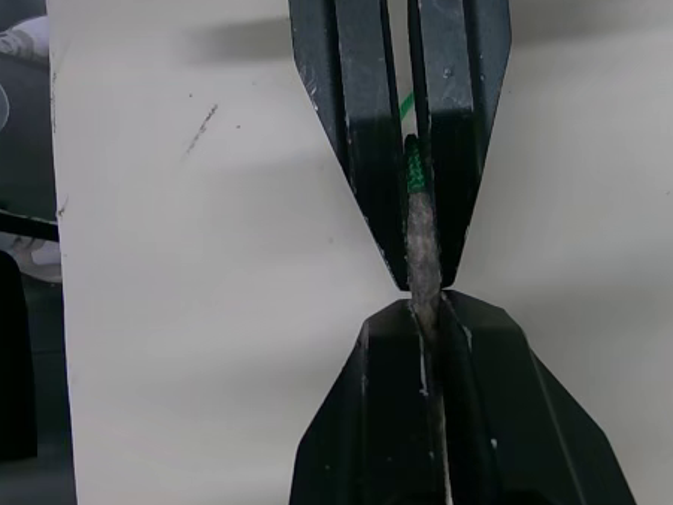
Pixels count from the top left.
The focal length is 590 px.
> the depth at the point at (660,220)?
Depth: 147 mm.
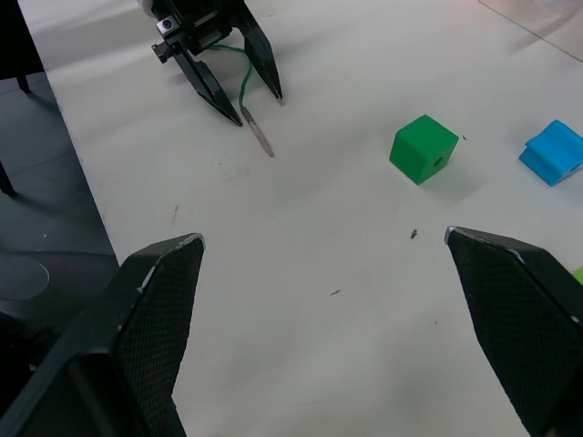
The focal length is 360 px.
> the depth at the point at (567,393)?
Depth: 60 mm.
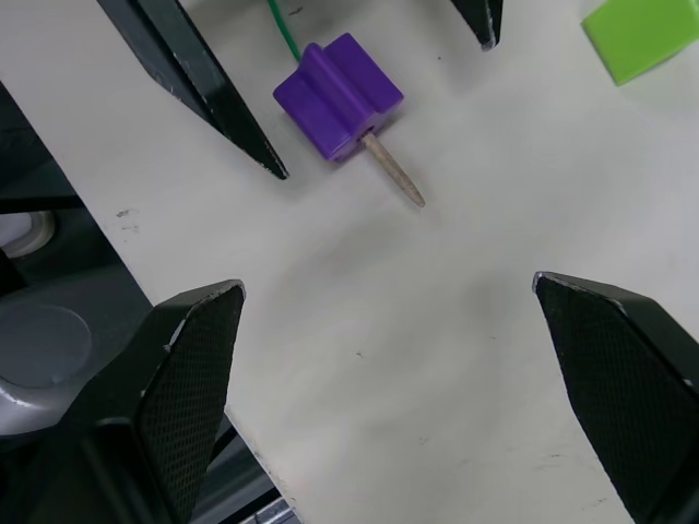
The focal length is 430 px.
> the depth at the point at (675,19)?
Depth: 144 mm.
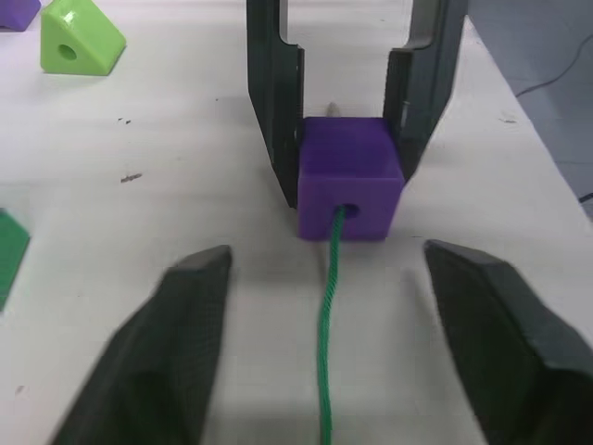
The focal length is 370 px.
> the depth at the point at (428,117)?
Depth: 103 mm.
